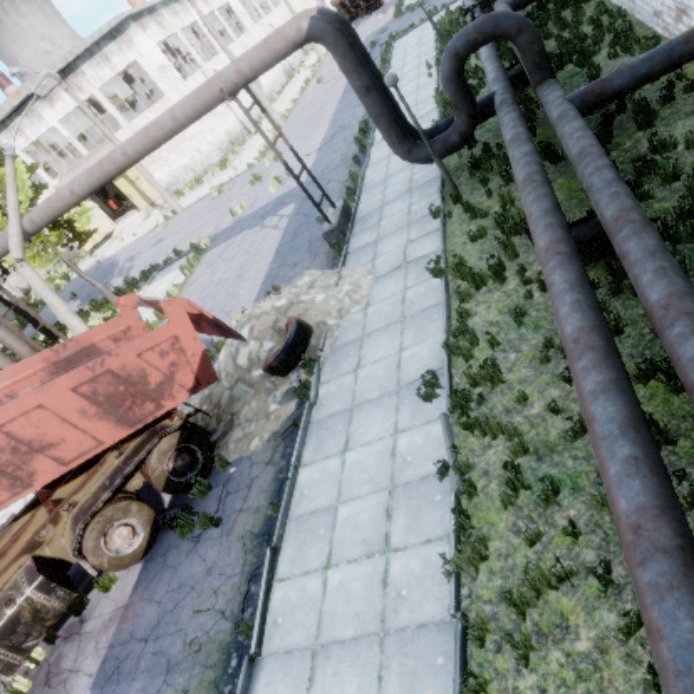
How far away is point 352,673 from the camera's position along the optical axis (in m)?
6.59

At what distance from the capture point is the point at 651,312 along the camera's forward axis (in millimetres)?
5879

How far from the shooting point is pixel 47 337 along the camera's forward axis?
2750 cm

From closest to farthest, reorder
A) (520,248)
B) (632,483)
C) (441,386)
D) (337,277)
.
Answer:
(632,483) < (441,386) < (520,248) < (337,277)

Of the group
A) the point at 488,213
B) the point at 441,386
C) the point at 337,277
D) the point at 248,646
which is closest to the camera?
the point at 248,646

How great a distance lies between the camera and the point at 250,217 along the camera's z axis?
77.7 ft

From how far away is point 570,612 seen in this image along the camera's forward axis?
217 inches

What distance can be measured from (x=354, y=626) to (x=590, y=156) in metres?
7.97

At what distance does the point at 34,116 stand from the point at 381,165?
3061cm

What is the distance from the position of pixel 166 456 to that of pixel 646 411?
27.5ft

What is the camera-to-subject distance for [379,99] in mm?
12804

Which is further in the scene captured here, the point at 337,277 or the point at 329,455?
the point at 337,277

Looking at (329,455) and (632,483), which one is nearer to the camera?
(632,483)

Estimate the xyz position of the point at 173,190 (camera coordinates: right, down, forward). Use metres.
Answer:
(-12.47, -11.57, 39.84)

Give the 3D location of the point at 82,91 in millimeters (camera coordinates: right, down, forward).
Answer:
(-17065, -16811, 35785)

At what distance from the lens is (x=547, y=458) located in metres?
6.83

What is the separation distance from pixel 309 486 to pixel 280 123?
30.6 m

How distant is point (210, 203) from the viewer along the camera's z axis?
30698 mm

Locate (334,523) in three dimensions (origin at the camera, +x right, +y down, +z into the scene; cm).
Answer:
(-15, 265, 837)

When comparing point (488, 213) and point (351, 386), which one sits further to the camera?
point (488, 213)

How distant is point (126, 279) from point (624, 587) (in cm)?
2631

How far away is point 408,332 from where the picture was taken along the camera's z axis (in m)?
10.6

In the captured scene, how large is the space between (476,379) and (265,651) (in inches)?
188
